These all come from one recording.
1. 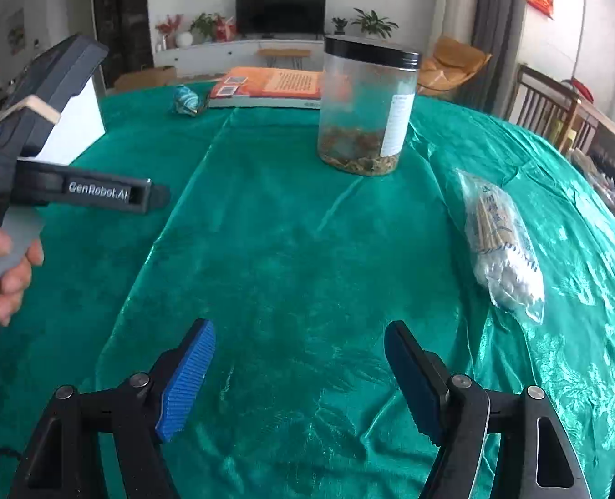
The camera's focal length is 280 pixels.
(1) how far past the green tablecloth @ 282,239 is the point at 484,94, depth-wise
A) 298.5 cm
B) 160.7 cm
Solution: B
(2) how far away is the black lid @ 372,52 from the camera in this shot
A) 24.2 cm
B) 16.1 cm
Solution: B
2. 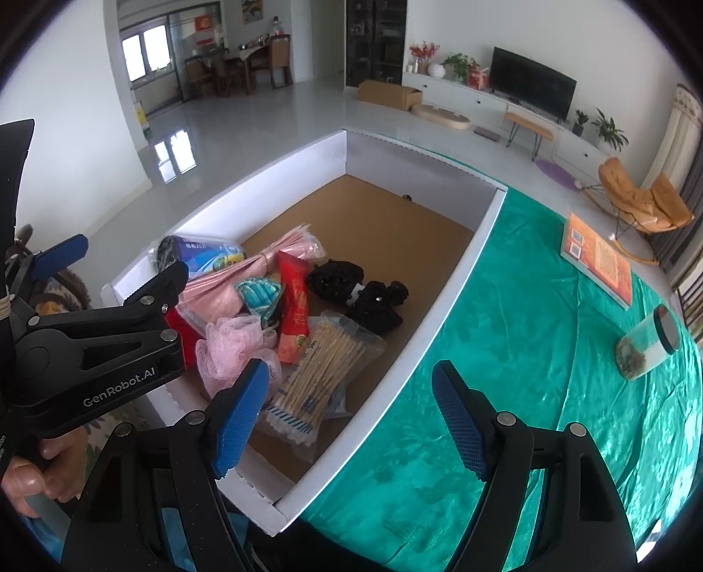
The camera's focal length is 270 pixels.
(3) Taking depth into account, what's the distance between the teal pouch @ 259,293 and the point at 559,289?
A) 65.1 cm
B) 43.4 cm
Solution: B
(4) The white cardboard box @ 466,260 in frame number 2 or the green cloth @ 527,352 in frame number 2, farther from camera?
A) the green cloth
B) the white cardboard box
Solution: A
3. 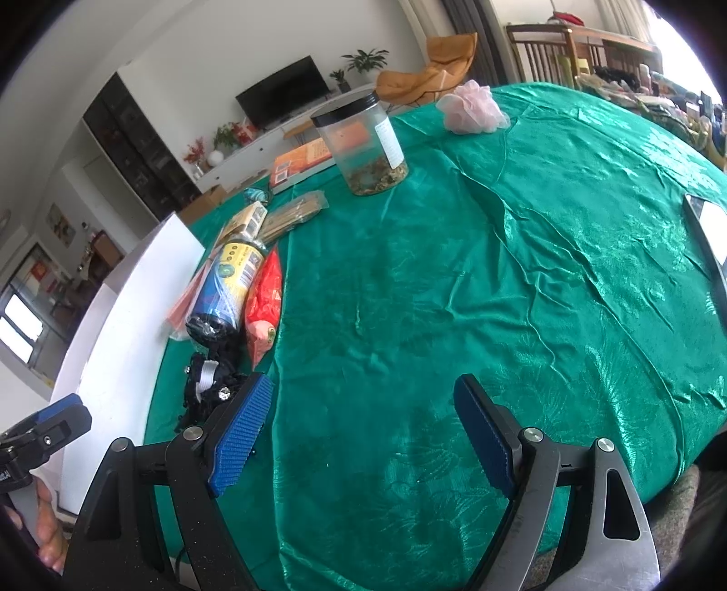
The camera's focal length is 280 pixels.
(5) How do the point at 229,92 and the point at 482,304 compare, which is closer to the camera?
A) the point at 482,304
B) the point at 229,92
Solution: A
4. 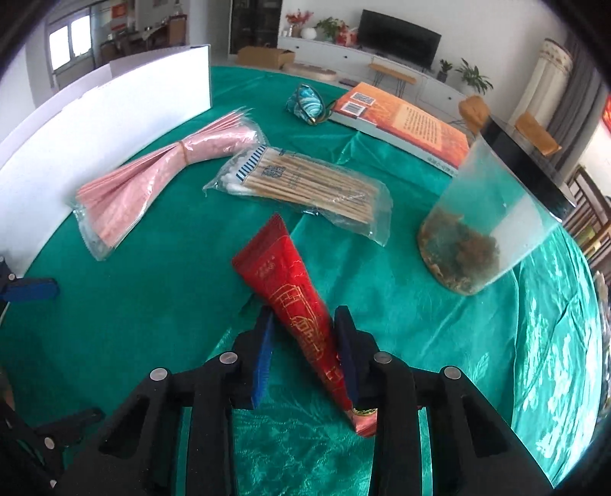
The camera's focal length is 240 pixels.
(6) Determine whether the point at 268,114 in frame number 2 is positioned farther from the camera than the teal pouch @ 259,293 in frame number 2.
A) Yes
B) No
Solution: A
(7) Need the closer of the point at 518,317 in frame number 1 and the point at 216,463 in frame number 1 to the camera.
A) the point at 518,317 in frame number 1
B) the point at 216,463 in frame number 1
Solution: B
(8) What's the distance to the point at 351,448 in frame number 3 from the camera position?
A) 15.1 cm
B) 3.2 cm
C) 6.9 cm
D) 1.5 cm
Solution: A
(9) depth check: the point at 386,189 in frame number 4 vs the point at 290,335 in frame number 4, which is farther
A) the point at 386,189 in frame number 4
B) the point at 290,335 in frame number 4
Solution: A
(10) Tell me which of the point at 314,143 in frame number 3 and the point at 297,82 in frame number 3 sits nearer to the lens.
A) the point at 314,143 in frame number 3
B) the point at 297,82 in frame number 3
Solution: A
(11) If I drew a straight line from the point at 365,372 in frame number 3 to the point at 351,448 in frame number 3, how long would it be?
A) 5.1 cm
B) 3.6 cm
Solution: A
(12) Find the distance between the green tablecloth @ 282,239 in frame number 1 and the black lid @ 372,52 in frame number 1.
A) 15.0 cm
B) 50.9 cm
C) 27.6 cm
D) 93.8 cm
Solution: A
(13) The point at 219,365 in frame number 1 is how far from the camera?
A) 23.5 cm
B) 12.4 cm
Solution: B
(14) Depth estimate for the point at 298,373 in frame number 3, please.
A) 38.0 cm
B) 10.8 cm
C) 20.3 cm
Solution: C
